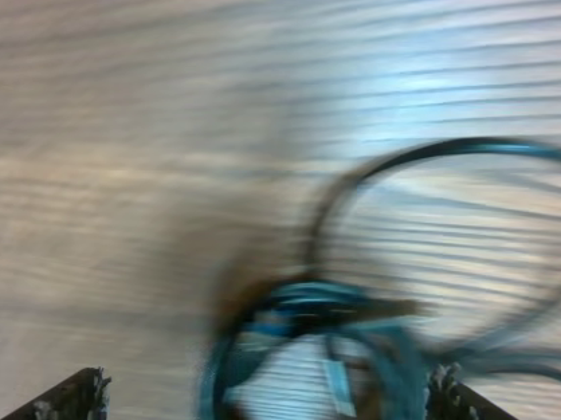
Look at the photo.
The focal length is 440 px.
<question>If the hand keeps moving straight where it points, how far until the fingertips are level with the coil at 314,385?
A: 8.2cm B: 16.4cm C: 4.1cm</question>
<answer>A</answer>
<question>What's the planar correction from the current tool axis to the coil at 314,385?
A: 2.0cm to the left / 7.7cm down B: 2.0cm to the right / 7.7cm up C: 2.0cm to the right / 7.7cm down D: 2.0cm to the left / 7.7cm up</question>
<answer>C</answer>
